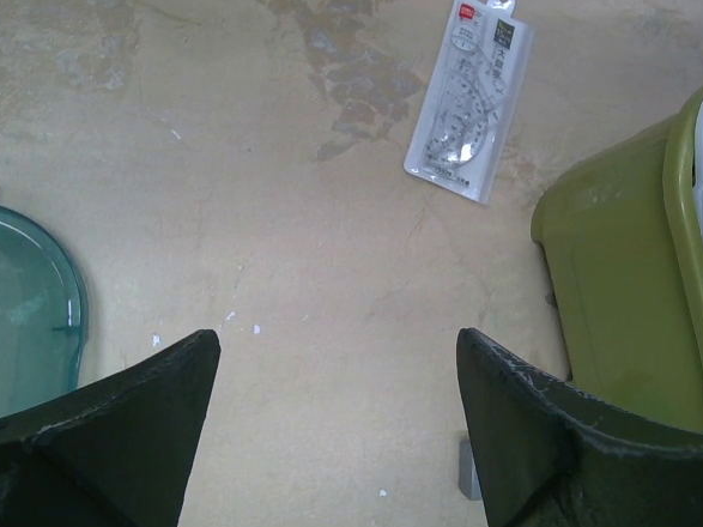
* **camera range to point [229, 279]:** 350 mm.
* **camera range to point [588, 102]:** 436 mm.
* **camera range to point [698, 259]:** 244 mm.
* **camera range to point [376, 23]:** 390 mm.
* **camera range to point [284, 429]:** 354 mm.
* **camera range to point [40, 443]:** 66 mm.
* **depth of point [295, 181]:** 366 mm.
